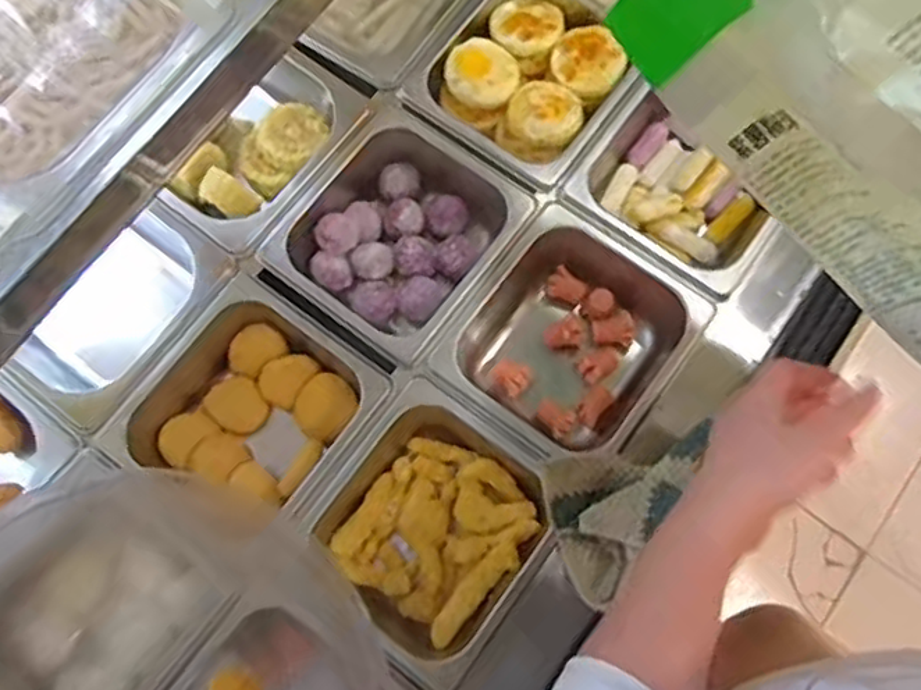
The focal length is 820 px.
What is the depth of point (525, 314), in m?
0.61
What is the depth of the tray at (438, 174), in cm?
68.2
